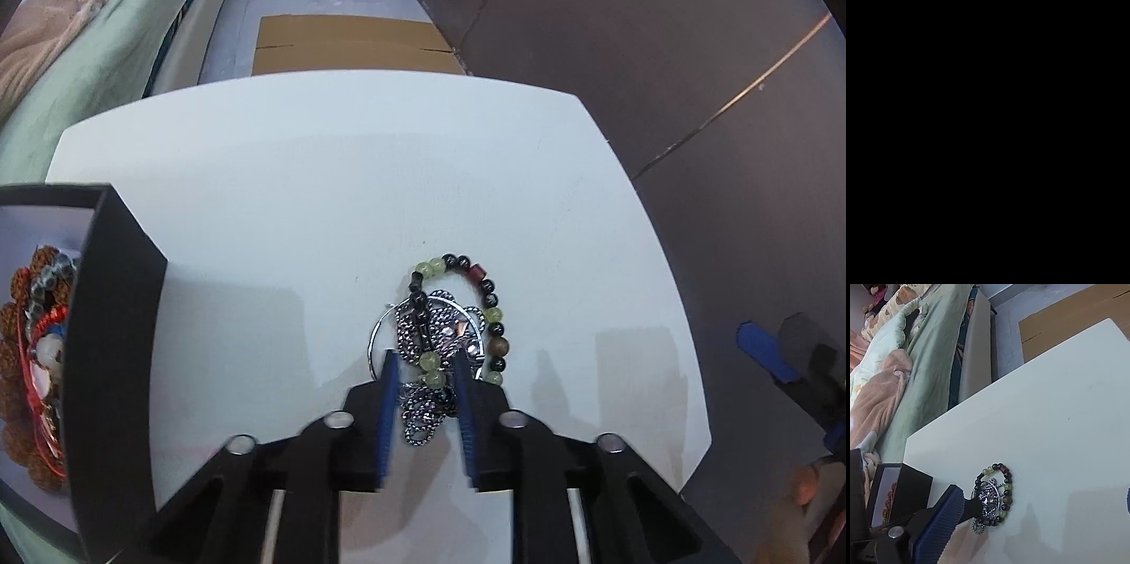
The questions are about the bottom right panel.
please estimate depth for pixel (1019, 520) Answer: About 21.9 cm
please estimate depth for the green-covered bed @ (926, 376) Answer: About 64.4 cm
please estimate depth for pixel (1100, 395) Answer: About 21.8 cm
please estimate depth for pixel (899, 442) Answer: About 50.7 cm
please estimate depth for pixel (913, 385) Answer: About 64.1 cm
please estimate depth for pixel (1074, 331) Answer: About 96.2 cm
At what distance from the camera does pixel (1000, 484) appear? Answer: About 25.5 cm
Are the camera and pixel (992, 303) separated by more than 78 cm? Yes or no? Answer: Yes
